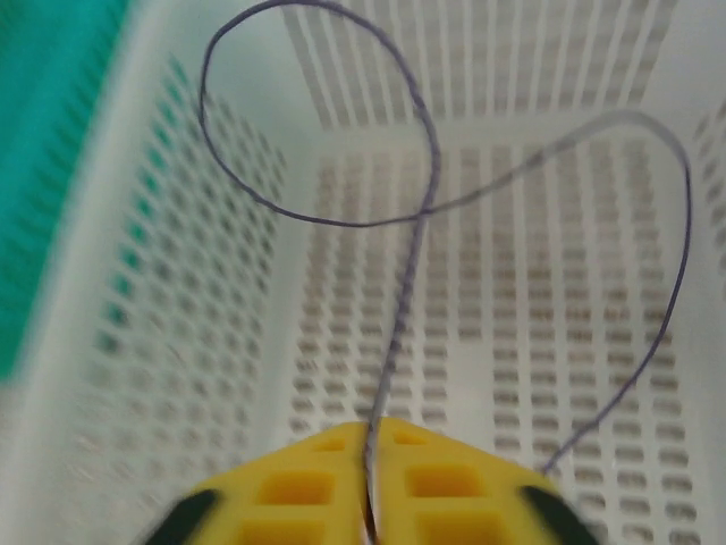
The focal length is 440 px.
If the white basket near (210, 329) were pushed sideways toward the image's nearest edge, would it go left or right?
Left
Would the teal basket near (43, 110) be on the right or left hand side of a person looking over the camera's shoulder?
Left
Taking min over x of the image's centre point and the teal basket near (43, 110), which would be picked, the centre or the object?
The object
